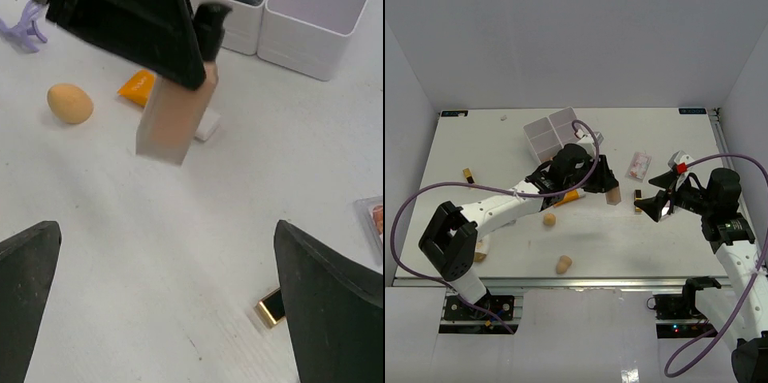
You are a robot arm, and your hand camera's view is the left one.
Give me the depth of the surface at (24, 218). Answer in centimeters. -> About 39.6 cm from the camera.
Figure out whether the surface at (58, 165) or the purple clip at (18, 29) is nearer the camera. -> The surface at (58, 165).
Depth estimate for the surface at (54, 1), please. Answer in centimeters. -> That's 17.9 cm.
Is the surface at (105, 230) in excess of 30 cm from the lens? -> yep
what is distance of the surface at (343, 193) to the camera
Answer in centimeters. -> I'd say 40.0 cm.
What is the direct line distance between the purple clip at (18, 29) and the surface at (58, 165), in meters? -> Close to 0.203 m.
